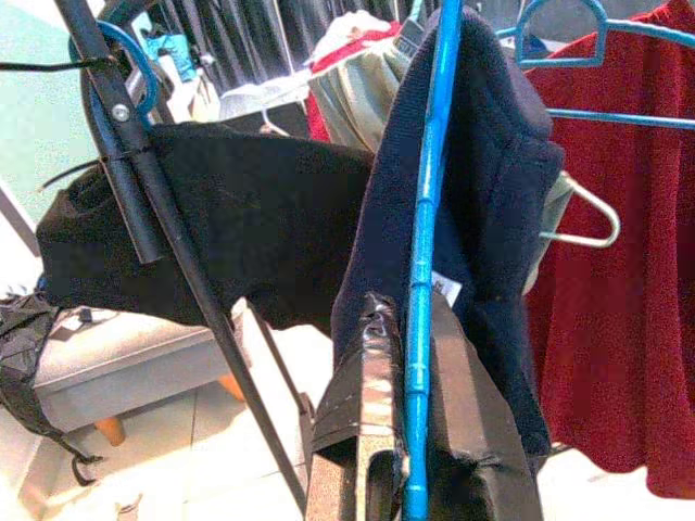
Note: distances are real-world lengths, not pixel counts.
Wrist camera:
Q: I want to know how far pixel (248, 402) is from pixel (459, 393).
A: Approximately 50.5cm.
Q: Which is the more distant of pixel (459, 393) and pixel (248, 402)?
A: Pixel (248, 402) is further.
Q: From this vantage point, how far off is pixel (261, 189)?
A: Looks like 34.1cm.
Q: Tell me the distance from the viewpoint to pixel (421, 468).
A: Maybe 6.3cm.
Q: Which one is closer up, pixel (121, 178) or pixel (470, 426)?
A: It's pixel (470, 426).
